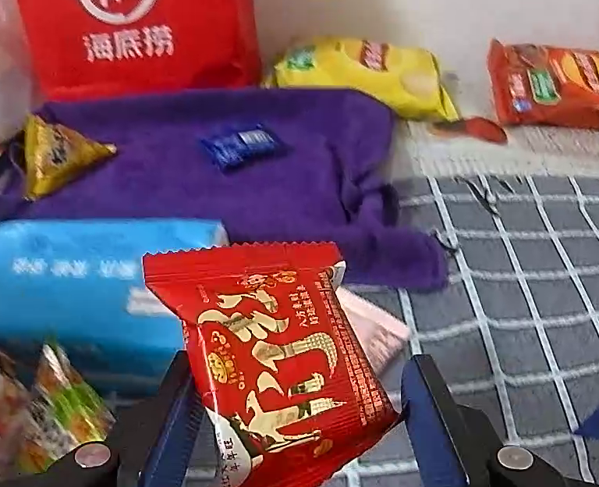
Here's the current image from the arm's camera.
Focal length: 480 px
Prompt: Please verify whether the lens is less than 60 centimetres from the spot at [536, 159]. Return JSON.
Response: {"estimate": true}

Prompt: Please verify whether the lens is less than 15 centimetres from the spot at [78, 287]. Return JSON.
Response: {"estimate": false}

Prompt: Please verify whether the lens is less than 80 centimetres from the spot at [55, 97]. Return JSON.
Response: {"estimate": true}

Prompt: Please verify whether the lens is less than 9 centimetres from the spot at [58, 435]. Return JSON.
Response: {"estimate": false}

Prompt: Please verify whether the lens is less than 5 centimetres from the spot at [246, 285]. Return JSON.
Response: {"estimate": false}

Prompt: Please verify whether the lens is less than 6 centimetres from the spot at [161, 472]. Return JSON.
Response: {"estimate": false}

